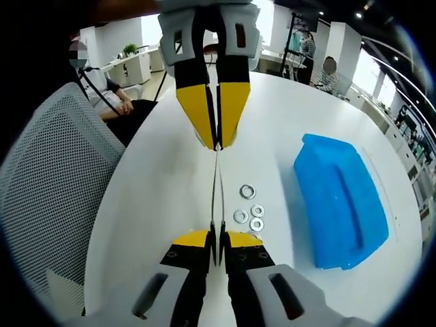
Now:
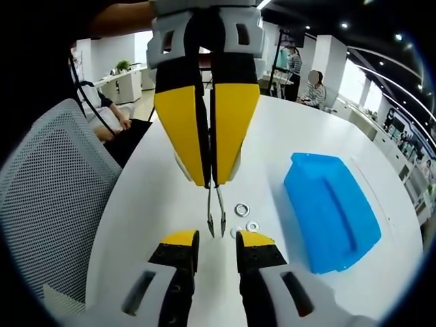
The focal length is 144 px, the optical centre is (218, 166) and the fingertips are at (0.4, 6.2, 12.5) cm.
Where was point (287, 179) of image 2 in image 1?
[297, 161]
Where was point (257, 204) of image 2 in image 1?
[264, 186]
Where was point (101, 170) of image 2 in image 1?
[103, 150]
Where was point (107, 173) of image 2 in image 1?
[110, 152]
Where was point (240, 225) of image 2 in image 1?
[245, 208]
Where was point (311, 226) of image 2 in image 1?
[320, 215]
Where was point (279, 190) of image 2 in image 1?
[288, 173]
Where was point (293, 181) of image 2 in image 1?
[304, 164]
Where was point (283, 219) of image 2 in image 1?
[290, 204]
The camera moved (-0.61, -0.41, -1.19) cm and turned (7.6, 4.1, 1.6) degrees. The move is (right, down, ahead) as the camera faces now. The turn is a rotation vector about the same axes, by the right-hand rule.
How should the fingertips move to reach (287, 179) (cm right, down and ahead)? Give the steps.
Match in image 1: (297, 161)
Lens distortion: too large to triangulate
Depth ~ 20.0 cm
Right of the camera ~ 10.3 cm
Down from the camera ~ 2.0 cm
Offset = (right, down, depth) - fingertips = (10.3, 2.0, 20.0) - (0.4, 6.2, 12.5) = (9.9, -4.2, 7.5) cm
Between the fingers? no
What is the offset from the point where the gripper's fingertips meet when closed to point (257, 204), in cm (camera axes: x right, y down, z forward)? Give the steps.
Match in image 1: (264, 186)
Lens distortion: small
Without the rotation = (264, 186) rotated by (-7.6, -4.1, -1.6) degrees = (255, 204)
Parallax in x = 255 - 257 = -2 px, too small to triangulate
Depth ~ 18.2 cm
Right of the camera ~ 5.1 cm
Down from the camera ~ 5.0 cm
Offset = (right, down, depth) - fingertips = (5.1, 5.0, 18.2) - (0.4, 6.2, 12.5) = (4.7, -1.2, 5.7) cm
Between the fingers? no
